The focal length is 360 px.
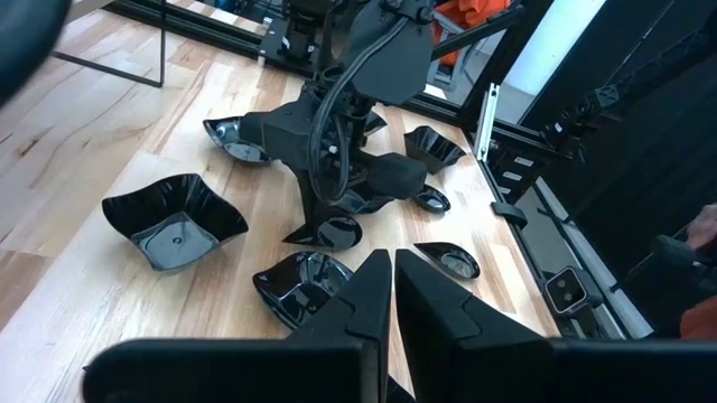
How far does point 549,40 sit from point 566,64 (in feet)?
1.744

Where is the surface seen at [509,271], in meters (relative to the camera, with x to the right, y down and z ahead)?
(0.191, 0.086, 0.467)

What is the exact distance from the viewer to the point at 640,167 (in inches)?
79.85

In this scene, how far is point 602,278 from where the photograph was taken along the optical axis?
206.1 cm

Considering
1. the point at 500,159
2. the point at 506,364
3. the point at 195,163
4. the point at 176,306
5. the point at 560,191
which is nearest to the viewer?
the point at 506,364

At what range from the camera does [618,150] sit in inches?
85.23

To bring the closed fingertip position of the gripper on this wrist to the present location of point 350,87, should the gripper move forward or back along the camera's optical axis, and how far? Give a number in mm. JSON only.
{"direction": "forward", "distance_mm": 135}

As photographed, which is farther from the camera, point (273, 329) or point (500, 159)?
point (500, 159)

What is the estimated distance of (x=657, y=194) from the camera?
6.272 feet

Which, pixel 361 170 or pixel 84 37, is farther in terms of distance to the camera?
pixel 84 37

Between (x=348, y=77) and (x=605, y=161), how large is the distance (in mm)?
2530

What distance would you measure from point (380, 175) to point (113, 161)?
0.896ft

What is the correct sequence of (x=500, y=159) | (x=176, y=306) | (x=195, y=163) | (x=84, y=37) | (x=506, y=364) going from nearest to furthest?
(x=506, y=364) → (x=176, y=306) → (x=195, y=163) → (x=84, y=37) → (x=500, y=159)

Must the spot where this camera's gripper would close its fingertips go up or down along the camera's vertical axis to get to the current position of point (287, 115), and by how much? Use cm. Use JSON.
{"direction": "up", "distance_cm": 9.1}

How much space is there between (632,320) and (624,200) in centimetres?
67.3

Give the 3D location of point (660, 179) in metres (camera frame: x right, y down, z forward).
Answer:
(1.596, -0.136, 1.912)

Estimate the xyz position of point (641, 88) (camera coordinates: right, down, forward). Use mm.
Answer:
(502, -208, 642)

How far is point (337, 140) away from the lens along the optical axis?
0.293 metres

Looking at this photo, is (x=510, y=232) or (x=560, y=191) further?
(x=560, y=191)

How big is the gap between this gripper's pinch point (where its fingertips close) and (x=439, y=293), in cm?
3.5

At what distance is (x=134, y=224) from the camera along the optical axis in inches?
11.99

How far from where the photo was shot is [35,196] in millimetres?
306

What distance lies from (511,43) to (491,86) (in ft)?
0.265

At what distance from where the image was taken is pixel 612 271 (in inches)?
81.38

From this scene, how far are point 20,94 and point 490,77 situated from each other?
27.12 inches

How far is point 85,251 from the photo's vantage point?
28.8 cm

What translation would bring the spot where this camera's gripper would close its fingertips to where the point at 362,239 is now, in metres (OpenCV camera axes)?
(-0.008, 0.020, 0.306)
